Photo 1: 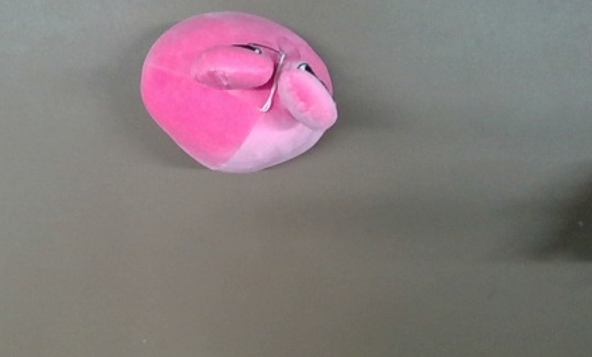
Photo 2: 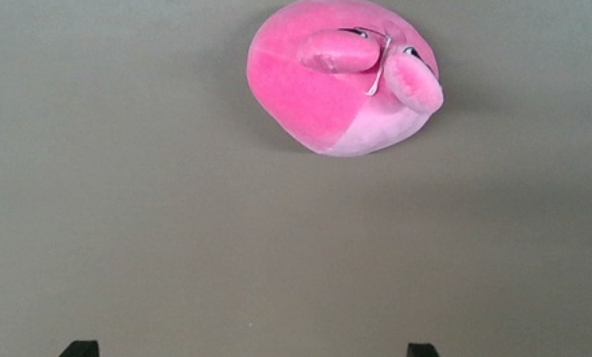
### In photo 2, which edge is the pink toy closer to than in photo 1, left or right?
right

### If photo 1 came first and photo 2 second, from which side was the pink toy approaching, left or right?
left

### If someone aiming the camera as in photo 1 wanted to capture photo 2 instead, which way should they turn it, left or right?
left

